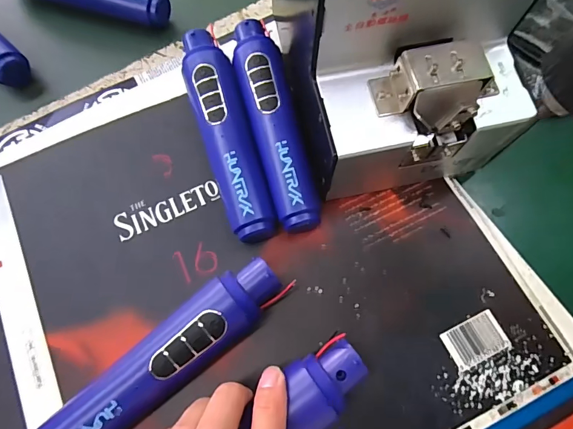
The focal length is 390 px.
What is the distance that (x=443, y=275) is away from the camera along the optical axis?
27.4 centimetres

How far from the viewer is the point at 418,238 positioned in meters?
0.283

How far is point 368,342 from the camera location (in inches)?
10.31

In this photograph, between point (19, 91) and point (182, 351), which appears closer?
point (182, 351)

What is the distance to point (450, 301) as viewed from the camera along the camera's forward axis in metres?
0.268

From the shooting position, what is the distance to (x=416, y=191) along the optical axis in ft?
0.963

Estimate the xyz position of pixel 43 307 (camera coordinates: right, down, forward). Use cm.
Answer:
(-17.1, 6.5, 27.2)

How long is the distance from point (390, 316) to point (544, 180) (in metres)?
0.188

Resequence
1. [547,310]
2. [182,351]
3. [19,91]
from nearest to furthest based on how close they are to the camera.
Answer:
[182,351] → [547,310] → [19,91]

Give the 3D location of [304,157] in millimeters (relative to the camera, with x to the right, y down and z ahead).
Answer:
(13, -40, 271)

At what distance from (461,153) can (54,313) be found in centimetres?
31.7

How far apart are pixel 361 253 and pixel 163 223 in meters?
0.149

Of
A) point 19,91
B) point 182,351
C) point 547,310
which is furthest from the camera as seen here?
point 19,91

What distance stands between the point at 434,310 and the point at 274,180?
143mm

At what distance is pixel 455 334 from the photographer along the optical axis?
26.0 centimetres

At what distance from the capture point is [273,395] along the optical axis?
0.211 metres

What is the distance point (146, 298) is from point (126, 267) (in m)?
0.028

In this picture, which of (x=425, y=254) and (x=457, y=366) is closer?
(x=457, y=366)

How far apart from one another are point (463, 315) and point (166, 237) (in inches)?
8.60

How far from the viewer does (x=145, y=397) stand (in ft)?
0.754

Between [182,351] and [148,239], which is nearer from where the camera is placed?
[182,351]

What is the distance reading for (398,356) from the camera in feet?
0.846

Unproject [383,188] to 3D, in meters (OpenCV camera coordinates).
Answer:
(0.075, -0.020, 0.298)
